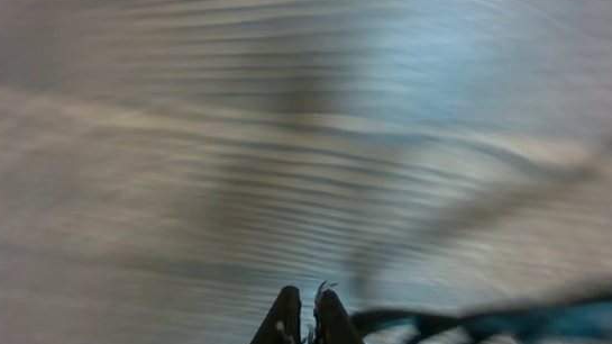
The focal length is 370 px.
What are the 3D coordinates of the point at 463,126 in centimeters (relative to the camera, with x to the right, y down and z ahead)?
(6.7, -1.9, 15.4)

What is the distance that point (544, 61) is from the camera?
0.15 meters

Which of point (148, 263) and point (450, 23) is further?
point (148, 263)

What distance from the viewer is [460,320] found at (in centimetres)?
16.9

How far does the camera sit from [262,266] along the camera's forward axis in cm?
17.2

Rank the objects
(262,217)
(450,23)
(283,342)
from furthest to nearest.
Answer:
(262,217)
(450,23)
(283,342)

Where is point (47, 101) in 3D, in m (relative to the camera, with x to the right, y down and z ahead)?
(-0.116, -0.032, 0.166)

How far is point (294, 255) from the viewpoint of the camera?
0.558 feet

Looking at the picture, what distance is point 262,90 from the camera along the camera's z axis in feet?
0.52

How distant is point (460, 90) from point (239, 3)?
9.9cm

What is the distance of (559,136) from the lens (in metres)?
0.15

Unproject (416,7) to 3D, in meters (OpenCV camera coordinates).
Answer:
(0.045, -0.067, 0.148)

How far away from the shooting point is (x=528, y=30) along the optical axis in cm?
14.6

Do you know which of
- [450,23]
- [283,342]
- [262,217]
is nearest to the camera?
[283,342]

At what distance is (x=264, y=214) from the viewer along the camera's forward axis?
0.550ft

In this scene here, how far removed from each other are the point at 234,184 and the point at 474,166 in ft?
0.35

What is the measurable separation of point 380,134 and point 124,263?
136mm

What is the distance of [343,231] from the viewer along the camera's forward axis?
166mm

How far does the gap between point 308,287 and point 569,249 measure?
120mm

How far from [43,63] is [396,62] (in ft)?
0.51

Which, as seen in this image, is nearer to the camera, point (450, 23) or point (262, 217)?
point (450, 23)

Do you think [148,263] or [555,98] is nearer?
[555,98]

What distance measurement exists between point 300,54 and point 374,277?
105 mm
